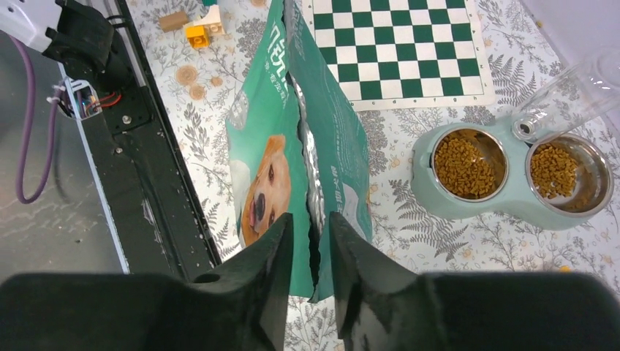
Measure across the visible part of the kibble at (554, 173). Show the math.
Physical size ≈ 8.2 cm
Edges: (554, 147), (554, 197)
Size in the image = 197 − 147 = 50 px
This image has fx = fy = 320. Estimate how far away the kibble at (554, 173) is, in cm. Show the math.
Depth = focal length × physical size / size in the image = 320 × 8.2 / 50 = 52.5 cm
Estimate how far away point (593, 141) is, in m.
0.549
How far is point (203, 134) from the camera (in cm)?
53.8
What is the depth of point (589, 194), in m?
0.487
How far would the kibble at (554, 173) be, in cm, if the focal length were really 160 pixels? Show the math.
Depth = focal length × physical size / size in the image = 160 × 8.2 / 50 = 26.2 cm
